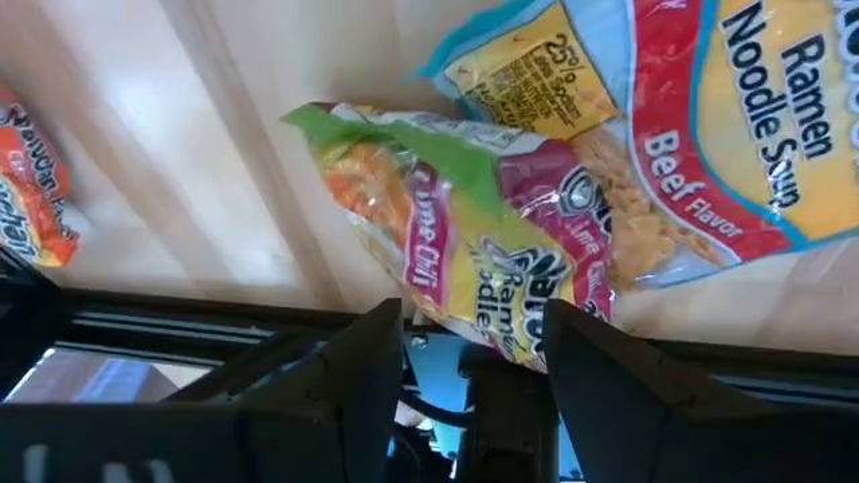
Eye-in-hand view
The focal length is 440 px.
[request] How far must the jaws travel forward to reach the level of the orange-red packet at (36,236)? No need to be exact. Reply in plain English.
[reply] About 12 cm.
